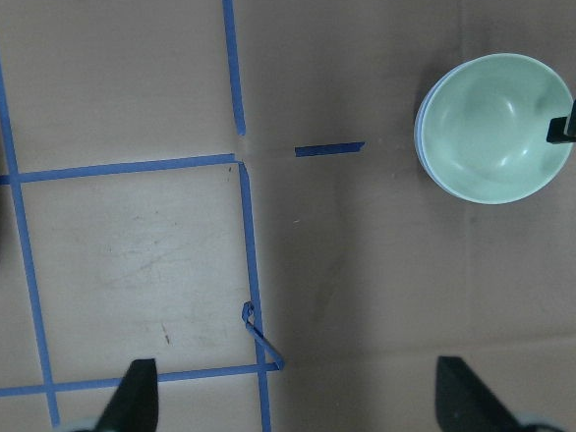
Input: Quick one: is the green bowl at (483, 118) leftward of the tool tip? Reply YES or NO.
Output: NO.
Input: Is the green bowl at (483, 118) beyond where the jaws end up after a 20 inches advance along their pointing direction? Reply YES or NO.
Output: NO.
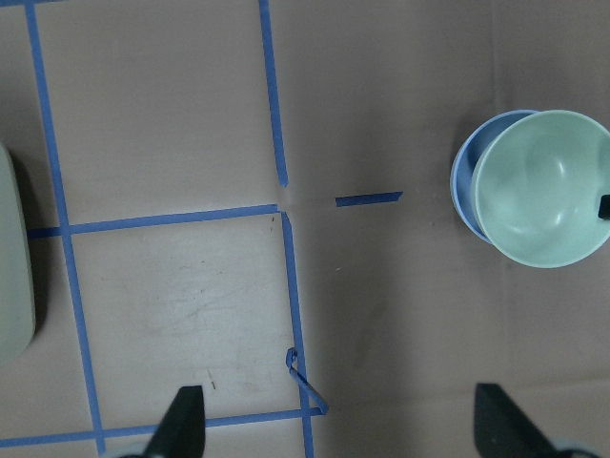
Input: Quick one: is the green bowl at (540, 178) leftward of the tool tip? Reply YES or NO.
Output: NO.
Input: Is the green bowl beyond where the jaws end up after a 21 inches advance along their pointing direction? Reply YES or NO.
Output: NO.
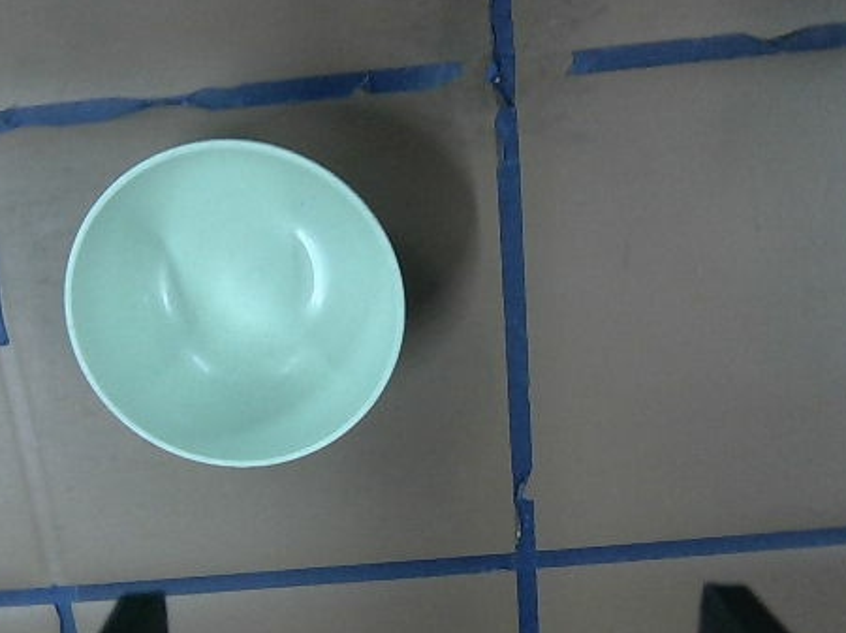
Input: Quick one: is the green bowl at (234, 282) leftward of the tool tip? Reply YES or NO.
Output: YES.
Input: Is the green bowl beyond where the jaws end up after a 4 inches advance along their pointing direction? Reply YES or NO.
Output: YES.
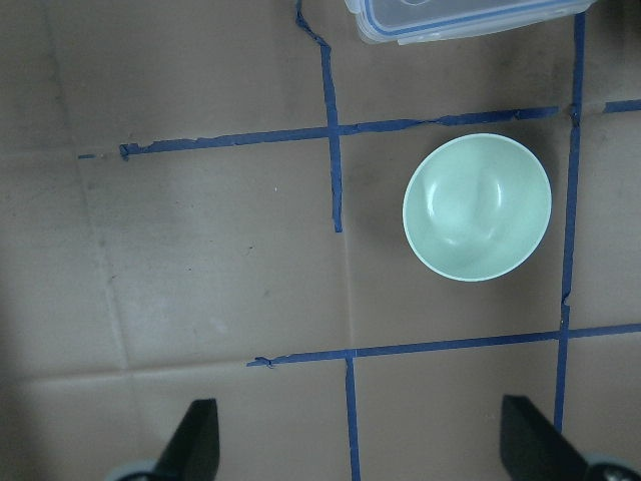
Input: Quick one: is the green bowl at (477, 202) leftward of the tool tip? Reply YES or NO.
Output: NO.
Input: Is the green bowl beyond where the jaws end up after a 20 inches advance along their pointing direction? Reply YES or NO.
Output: NO.
